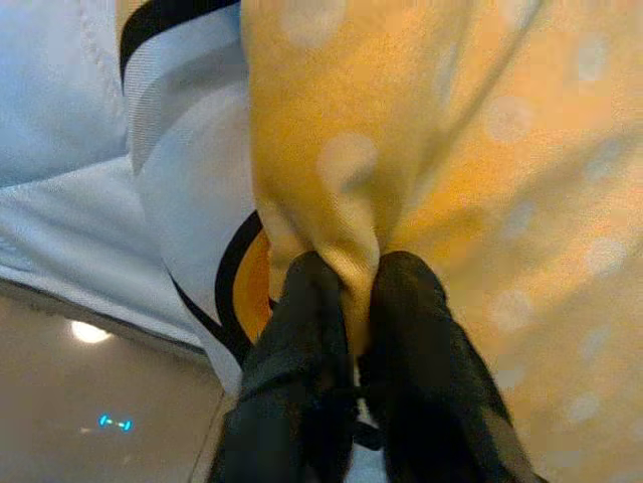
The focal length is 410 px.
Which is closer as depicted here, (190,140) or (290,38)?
(290,38)

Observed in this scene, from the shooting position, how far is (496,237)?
0.338ft

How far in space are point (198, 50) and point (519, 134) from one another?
74mm

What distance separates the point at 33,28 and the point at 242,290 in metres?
0.089

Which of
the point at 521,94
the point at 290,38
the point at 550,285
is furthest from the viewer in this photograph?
the point at 550,285

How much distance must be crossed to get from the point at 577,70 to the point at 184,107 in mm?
93

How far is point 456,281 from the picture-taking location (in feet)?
0.352

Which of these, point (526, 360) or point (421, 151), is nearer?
point (421, 151)

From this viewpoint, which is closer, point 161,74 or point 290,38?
point 290,38

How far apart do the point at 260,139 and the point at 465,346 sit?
0.173 feet

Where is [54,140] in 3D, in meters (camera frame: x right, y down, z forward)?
(-0.082, -0.030, 0.125)

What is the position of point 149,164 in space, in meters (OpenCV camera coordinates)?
(-0.045, -0.020, 0.108)

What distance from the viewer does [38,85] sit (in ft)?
0.371

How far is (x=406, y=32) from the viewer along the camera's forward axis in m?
0.067

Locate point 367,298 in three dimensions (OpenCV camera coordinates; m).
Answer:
(0.009, 0.012, 0.080)

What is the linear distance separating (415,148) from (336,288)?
1.23 inches

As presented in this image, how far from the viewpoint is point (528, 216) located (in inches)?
4.08

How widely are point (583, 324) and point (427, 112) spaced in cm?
8.6

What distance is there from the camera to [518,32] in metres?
0.087

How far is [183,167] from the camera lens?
103 millimetres

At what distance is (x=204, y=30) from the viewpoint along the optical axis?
8.1 centimetres

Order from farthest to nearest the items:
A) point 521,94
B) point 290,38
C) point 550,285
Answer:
point 550,285 → point 521,94 → point 290,38

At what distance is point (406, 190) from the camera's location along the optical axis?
0.084 metres
